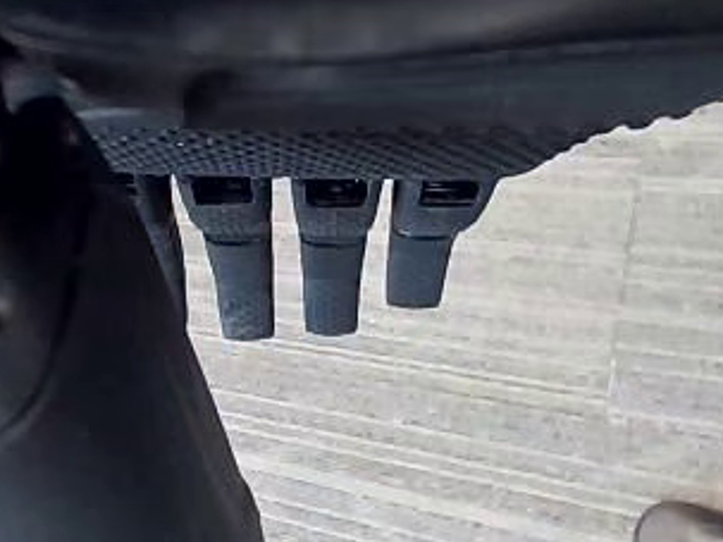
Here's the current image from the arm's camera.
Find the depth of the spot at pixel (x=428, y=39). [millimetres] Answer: 60
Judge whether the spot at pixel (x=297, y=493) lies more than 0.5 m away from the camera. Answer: yes
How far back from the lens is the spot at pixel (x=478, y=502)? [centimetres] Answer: 64.3
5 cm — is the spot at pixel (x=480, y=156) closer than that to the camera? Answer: no
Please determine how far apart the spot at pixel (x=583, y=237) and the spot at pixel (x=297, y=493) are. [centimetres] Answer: 35.9
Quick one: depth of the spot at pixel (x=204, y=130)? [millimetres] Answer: 67
